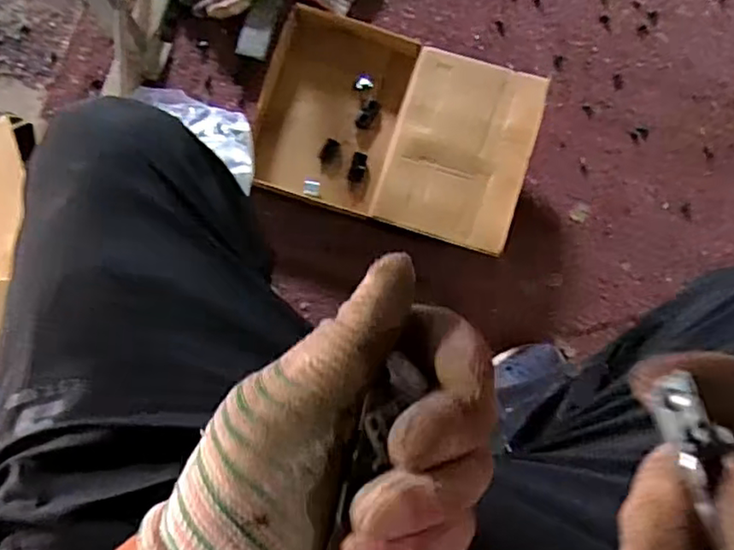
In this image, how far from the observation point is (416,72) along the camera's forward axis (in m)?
0.886

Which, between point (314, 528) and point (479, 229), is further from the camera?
point (479, 229)

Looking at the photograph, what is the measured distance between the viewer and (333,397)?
0.205 m

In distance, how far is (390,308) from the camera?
8.27 inches

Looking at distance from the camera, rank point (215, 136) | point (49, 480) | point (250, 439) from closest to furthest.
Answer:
1. point (250, 439)
2. point (49, 480)
3. point (215, 136)

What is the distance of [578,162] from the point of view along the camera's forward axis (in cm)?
91.6

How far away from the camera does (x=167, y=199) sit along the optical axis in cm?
40.3

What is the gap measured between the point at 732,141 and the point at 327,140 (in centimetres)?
59.2

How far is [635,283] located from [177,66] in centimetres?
71.1

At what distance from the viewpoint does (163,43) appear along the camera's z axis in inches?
35.51

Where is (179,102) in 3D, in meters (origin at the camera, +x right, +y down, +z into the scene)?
(-0.259, -0.239, 0.881)

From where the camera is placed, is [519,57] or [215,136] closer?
[215,136]

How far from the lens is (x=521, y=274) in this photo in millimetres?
901

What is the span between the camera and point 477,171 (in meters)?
0.867

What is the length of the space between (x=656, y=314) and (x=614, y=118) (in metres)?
0.502

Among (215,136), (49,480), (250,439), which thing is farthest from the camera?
(215,136)

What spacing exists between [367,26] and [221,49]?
0.688 feet

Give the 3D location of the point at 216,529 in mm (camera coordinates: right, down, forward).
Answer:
(-47, 79, 199)

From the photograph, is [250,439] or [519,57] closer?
[250,439]

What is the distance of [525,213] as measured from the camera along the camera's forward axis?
0.900 meters

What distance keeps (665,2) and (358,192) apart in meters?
0.555

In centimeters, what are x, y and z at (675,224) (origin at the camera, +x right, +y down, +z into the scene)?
(44.4, -7.3, 92.0)

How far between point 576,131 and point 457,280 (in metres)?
0.276
